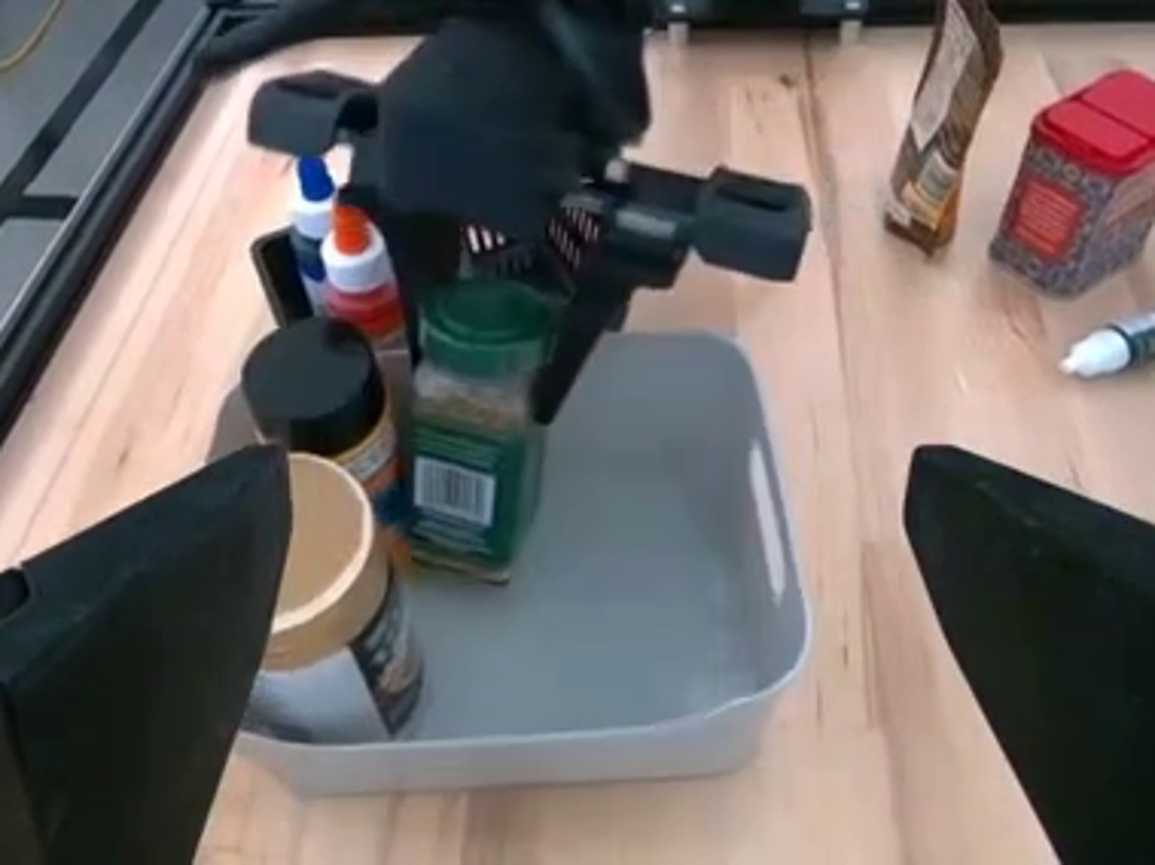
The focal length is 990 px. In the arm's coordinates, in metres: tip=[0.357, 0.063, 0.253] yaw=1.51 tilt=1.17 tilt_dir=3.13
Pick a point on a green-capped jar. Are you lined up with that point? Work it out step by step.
Green-capped jar: at (486, 427)
Where the gripper would land, going straight down: below the image
Offset right in the image ~ -0.040 m
Offset up in the image ~ 0.153 m
Image right, in the arm's axes = (cos(yaw), sin(yaw)) = (cos(1.51), sin(1.51)) = (0.061, 0.998)
Image up, in the arm's axes = (-sin(yaw), cos(yaw)) = (-0.998, 0.061)
Move = offset right * image right + offset up * image up = -0.040 * (0.061, 0.998) + 0.153 * (-0.998, 0.061) = (-0.155, -0.031) m
New position = tip + move = (0.357, 0.063) + (-0.155, -0.031) = (0.202, 0.032) m
Distance to move = sqrt((-0.155)**2 + (-0.031)**2) = 0.158 m
Lined up (within 0.02 m)? 0.158 >= 0.02, so no
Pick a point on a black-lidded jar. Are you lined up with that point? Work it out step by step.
Black-lidded jar: at (309, 391)
Where the gripper would land, going straight down: below the image
Offset right in the image ~ -0.094 m
Offset up in the image ~ 0.151 m
Image right, in the arm's axes = (cos(yaw), sin(yaw)) = (cos(1.51), sin(1.51)) = (0.061, 0.998)
Image up, in the arm's axes = (-sin(yaw), cos(yaw)) = (-0.998, 0.061)
Move = offset right * image right + offset up * image up = -0.094 * (0.061, 0.998) + 0.151 * (-0.998, 0.061) = (-0.156, -0.085) m
New position = tip + move = (0.357, 0.063) + (-0.156, -0.085) = (0.201, -0.022) m
Distance to move = sqrt((-0.156)**2 + (-0.085)**2) = 0.178 m
Lined up (within 0.02 m)? 0.178 >= 0.02, so no
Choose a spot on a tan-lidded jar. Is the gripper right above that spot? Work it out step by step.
Tan-lidded jar: at (333, 577)
Where the gripper would land, going straight down: below the image
Offset right in the image ~ -0.077 m
Offset up in the image ~ 0.084 m
Image right, in the arm's axes = (cos(yaw), sin(yaw)) = (cos(1.51), sin(1.51)) = (0.061, 0.998)
Image up, in the arm's axes = (-sin(yaw), cos(yaw)) = (-0.998, 0.061)
Move = offset right * image right + offset up * image up = -0.077 * (0.061, 0.998) + 0.084 * (-0.998, 0.061) = (-0.089, -0.072) m
New position = tip + move = (0.357, 0.063) + (-0.089, -0.072) = (0.268, -0.009) m
Distance to move = sqrt((-0.089)**2 + (-0.072)**2) = 0.114 m
Lined up (within 0.02 m)? 0.114 >= 0.02, so no
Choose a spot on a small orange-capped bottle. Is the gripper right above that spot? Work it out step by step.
Small orange-capped bottle: at (348, 269)
Where the gripper would land, going straight down: below the image
Offset right in the image ~ -0.094 m
Offset up in the image ~ 0.228 m
Image right, in the arm's axes = (cos(yaw), sin(yaw)) = (cos(1.51), sin(1.51)) = (0.061, 0.998)
Image up, in the arm's axes = (-sin(yaw), cos(yaw)) = (-0.998, 0.061)
Move = offset right * image right + offset up * image up = -0.094 * (0.061, 0.998) + 0.228 * (-0.998, 0.061) = (-0.233, -0.080) m
New position = tip + move = (0.357, 0.063) + (-0.233, -0.080) = (0.124, -0.017) m
Distance to move = sqrt((-0.233)**2 + (-0.080)**2) = 0.246 m
Lined up (within 0.02 m)? 0.246 >= 0.02, so no
